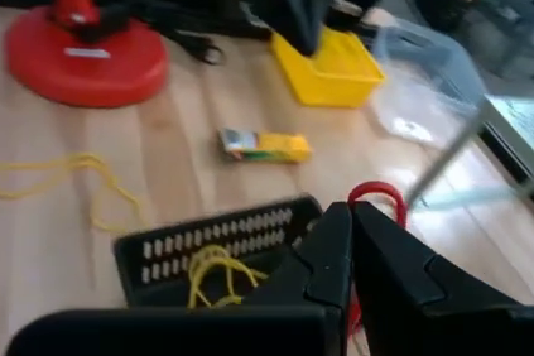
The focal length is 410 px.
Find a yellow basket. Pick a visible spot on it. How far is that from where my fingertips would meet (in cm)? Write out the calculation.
Where the fingertips would meet: pixel (360, 225), depth ≈ 10.9 cm
Yellow basket: pixel (335, 77), depth ≈ 49.4 cm
Ahead = object depth - fingertip depth = 49.4 - 10.9 = 38.5 cm
Right of the fingertips ≈ 0.7 cm
Down from the fingertips ≈ -11.1 cm
Straight-line distance = √(ahead² + right² + down²) = √(38.5² + 0.7² + (-11.1)²) = 40.1 cm
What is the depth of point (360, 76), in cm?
56.5
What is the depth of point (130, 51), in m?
0.426
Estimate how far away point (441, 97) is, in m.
0.674
